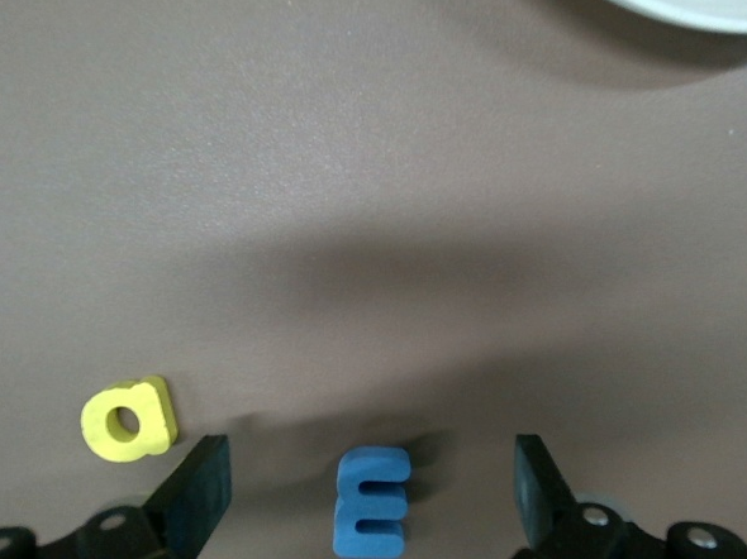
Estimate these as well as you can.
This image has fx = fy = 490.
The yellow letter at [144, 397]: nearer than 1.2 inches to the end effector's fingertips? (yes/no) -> no
